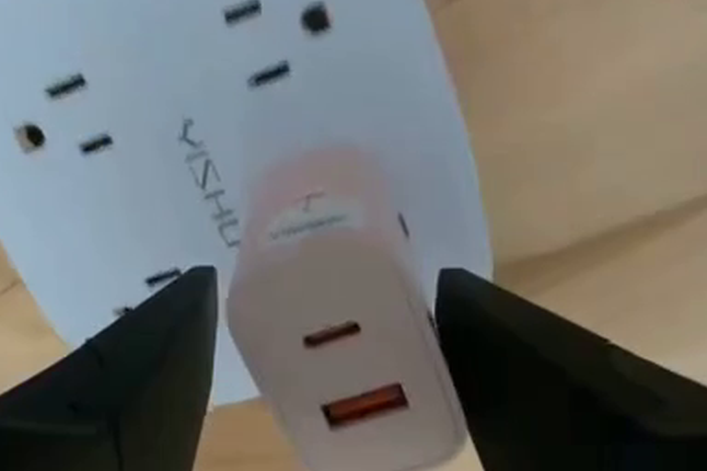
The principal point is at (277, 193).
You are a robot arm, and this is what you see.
Express the pale pink USB charger's location in a fingertip-centered frame whose axes match the camera (x right, y down, z forward). Units: centimeters.
[-0.3, -0.2, -2.5]

Taking the point where the gripper's fingers meet when closed as the origin, give the x, y, z location of the power strip in centimeters along the camera axes, x right, y down, z forward.
[-3.7, -3.8, 0.9]

